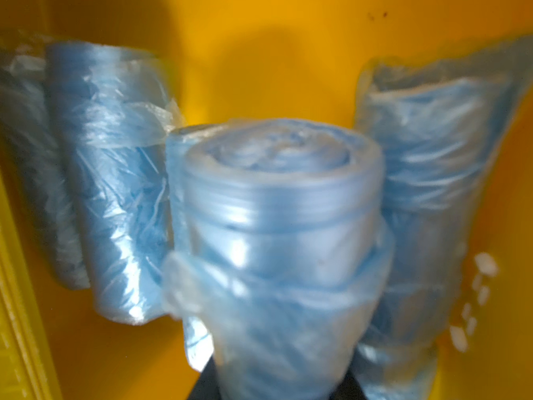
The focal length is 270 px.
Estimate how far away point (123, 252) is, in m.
0.112
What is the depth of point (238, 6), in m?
0.105
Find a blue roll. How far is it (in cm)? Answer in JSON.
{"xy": [110, 100], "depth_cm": 9.3}
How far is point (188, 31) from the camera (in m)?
0.113
